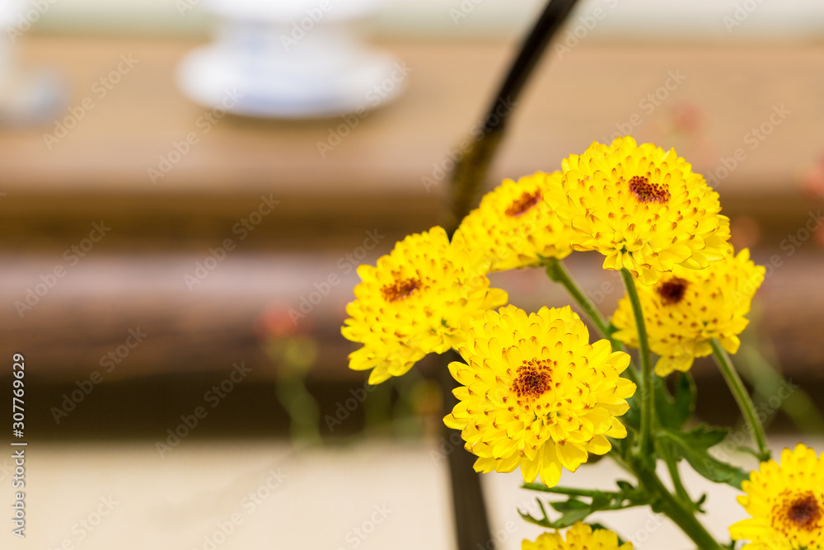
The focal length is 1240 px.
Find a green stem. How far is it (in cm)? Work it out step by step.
Pixel: (645, 370)
Edges: (625, 268), (653, 461)
Size in the image = sqrt((653 - 625)^2 + (461 - 268)^2) = 195 px
Real size: about 4.5 cm
Distance = focal length * real size / size in the image = 1240 * 4.5 / 195 = 28.6 cm
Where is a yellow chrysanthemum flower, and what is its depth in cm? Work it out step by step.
Pixel: (537, 392)
Edges: (453, 376), (628, 406)
Size in the image = sqrt((628 - 453)^2 + (406 - 376)^2) = 178 px
Real size: about 3.8 cm
Distance = focal length * real size / size in the image = 1240 * 3.8 / 178 = 26.5 cm
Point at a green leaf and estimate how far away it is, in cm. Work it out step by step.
Pixel: (582, 506)
Edges: (518, 513), (643, 493)
Size in the image = sqrt((643 - 518)^2 + (513 - 493)^2) = 127 px
Real size: about 3.0 cm
Distance = focal length * real size / size in the image = 1240 * 3.0 / 127 = 29.3 cm
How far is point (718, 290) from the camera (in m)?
0.291
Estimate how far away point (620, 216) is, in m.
0.262
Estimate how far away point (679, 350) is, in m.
0.295
